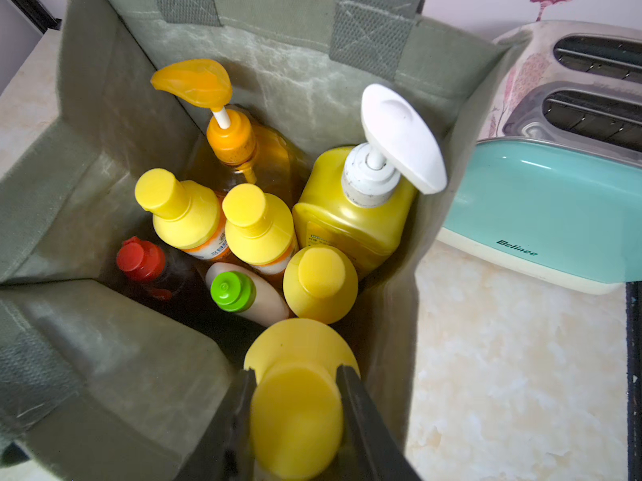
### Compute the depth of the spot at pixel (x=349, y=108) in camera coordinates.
Approx. 7.2 inches

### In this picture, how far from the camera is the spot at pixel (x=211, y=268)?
Approx. 9.4 inches

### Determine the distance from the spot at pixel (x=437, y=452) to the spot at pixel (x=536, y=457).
Approx. 4.4 inches

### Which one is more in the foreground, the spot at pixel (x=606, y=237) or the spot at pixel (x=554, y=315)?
The spot at pixel (x=606, y=237)

